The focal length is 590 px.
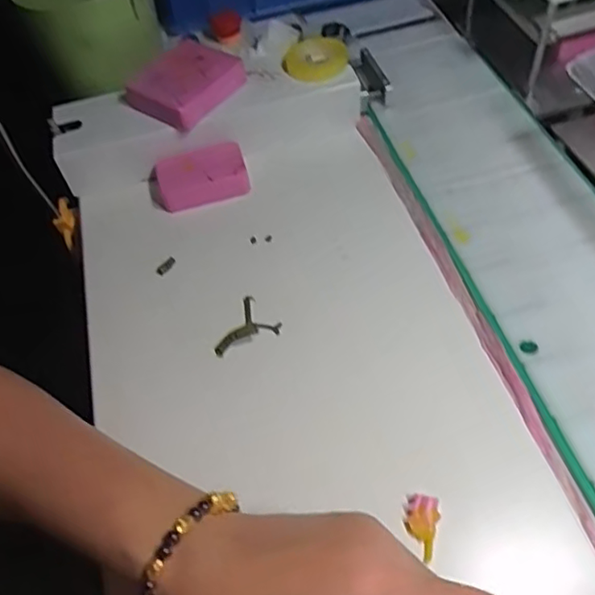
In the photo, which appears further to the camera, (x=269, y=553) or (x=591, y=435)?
(x=591, y=435)

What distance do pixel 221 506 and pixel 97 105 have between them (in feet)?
1.259

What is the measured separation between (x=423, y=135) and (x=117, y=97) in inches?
10.32

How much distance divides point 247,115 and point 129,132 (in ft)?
0.322

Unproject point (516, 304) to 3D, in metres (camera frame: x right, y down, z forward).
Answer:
(0.141, 0.005, 0.387)

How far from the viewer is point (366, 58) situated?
551 mm

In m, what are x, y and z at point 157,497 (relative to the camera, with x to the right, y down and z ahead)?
(-0.062, 0.088, 0.252)

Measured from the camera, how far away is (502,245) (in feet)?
1.370

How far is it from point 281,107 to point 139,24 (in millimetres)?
151

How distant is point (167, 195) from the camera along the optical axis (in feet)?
1.576

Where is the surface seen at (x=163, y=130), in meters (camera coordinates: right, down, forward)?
(-0.109, -0.135, 0.477)

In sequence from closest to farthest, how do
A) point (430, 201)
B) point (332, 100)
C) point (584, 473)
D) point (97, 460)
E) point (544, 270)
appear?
1. point (97, 460)
2. point (584, 473)
3. point (544, 270)
4. point (430, 201)
5. point (332, 100)

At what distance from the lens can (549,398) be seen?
13.60 inches

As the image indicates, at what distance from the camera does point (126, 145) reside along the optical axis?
1.557 feet

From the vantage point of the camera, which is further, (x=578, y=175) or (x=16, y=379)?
(x=578, y=175)

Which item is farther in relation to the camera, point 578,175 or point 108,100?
point 108,100

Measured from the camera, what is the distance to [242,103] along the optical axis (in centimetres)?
49.2

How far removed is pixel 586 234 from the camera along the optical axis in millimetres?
416

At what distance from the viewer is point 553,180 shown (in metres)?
0.450

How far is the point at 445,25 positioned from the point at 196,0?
1.035 ft

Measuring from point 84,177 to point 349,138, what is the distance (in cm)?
22.6

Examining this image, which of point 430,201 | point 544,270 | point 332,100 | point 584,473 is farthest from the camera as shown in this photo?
point 332,100

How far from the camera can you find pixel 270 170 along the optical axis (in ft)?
1.644
